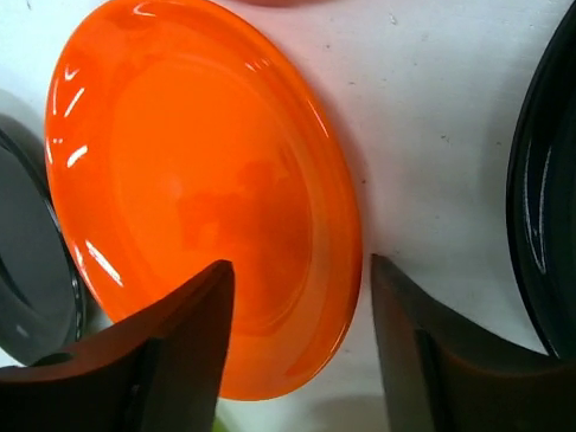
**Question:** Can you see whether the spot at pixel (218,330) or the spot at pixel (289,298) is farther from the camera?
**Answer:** The spot at pixel (289,298).

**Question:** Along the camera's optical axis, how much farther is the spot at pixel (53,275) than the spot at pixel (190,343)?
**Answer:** 16.9 cm.

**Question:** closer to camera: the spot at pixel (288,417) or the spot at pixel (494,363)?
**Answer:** The spot at pixel (494,363).

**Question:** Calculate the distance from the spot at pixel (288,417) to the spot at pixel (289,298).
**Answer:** 6.3 cm.

